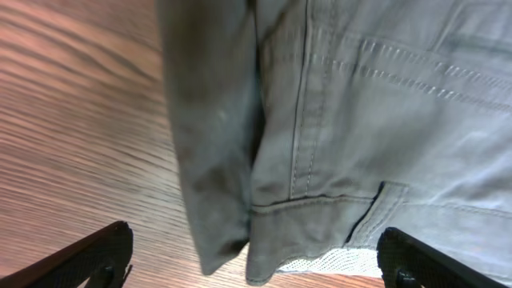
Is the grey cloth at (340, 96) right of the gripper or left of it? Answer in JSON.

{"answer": "right"}

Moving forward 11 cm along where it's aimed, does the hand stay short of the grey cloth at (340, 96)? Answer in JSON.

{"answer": false}

